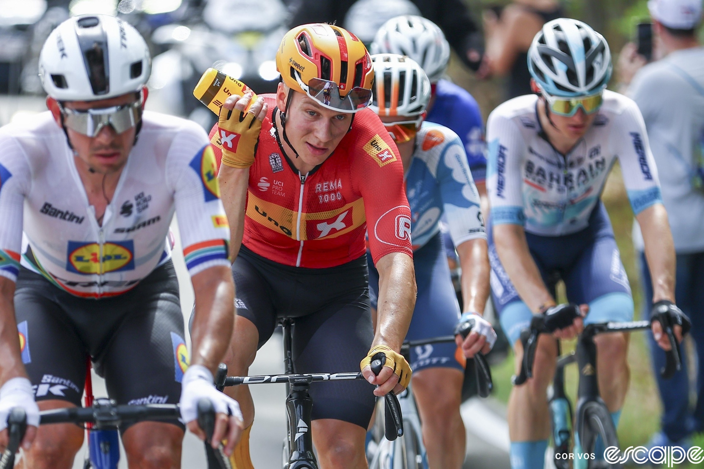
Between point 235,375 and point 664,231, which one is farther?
point 664,231

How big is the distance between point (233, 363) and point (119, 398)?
1.03 m

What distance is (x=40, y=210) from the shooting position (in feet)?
24.6

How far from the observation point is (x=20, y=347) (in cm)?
707

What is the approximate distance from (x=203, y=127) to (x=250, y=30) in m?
1.99

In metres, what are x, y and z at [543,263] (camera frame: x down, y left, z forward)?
(0.17, -1.13, 12.05)

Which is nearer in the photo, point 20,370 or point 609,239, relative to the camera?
point 20,370

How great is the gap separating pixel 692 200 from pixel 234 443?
8242 millimetres

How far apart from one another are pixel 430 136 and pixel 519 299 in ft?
4.07

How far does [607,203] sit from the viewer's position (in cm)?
2709

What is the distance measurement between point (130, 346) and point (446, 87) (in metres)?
6.87

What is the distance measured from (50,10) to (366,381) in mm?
21721

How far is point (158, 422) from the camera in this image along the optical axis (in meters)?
7.34

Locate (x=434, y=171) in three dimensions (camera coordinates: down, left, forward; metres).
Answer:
(-0.34, -0.44, 11.04)

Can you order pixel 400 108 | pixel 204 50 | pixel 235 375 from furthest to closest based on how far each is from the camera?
1. pixel 204 50
2. pixel 400 108
3. pixel 235 375

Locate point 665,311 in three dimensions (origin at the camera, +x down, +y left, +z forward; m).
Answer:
(0.38, -1.54, 10.05)

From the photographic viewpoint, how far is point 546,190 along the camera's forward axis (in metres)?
11.7

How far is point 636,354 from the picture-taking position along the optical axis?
63.8ft

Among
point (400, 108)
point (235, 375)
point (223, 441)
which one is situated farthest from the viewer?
point (400, 108)

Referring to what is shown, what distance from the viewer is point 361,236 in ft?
31.9

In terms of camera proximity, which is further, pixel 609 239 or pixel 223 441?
pixel 609 239

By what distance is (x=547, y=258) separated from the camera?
1199 cm

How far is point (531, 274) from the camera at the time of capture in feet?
35.7
